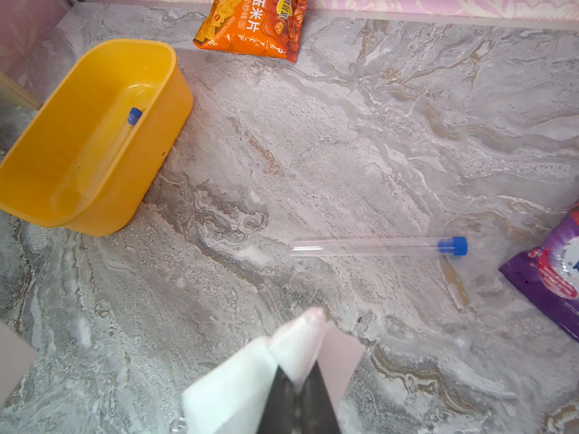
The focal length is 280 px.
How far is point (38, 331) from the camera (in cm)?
30.9
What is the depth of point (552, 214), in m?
0.246
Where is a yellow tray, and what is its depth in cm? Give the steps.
Pixel: (71, 179)
Opposite edges: (44, 104), (158, 168)
Apparent size = √((158 − 44)² + (168 − 104)²) = 131 px
True size ≈ 16.6 cm
Depth = focal length × true size ÷ apparent size = 280 × 16.6 ÷ 131 = 35.5 cm
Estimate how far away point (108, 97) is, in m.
0.412
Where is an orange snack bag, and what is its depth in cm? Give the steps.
Pixel: (253, 23)
Opposite edges: (212, 6), (302, 20)
Apparent size = √((302 − 212)² + (20 − 6)²) = 91 px
True size ≈ 12.7 cm
Depth = focal length × true size ÷ apparent size = 280 × 12.7 ÷ 91 = 39.1 cm
